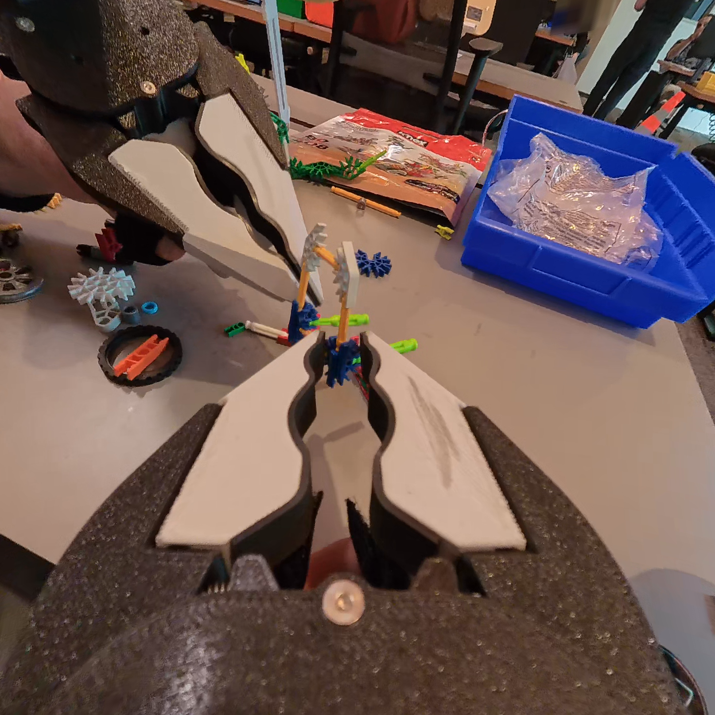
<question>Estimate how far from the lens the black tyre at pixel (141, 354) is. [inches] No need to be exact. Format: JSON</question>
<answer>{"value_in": 8}</answer>
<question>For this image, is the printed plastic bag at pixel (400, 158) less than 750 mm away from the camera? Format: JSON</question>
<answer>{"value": true}</answer>
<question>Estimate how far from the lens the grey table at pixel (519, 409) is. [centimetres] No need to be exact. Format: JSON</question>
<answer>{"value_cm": 25}</answer>
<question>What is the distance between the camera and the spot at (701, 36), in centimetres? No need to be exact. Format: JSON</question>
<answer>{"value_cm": 389}</answer>
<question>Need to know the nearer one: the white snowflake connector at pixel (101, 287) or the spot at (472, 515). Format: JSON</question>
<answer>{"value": "spot at (472, 515)"}</answer>
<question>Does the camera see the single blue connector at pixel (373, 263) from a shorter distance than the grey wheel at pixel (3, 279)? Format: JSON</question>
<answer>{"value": false}</answer>
